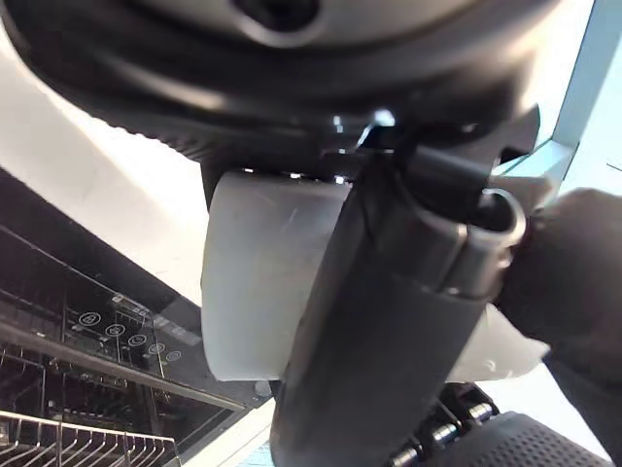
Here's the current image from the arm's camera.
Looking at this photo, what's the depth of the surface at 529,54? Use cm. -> 4.3 cm.
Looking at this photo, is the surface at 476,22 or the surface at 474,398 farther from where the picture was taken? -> The surface at 474,398.
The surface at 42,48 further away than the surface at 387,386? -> No.
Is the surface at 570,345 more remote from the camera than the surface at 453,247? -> Yes.
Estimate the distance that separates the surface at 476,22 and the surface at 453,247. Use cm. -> 3.3 cm.
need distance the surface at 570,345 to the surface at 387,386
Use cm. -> 4.8 cm.
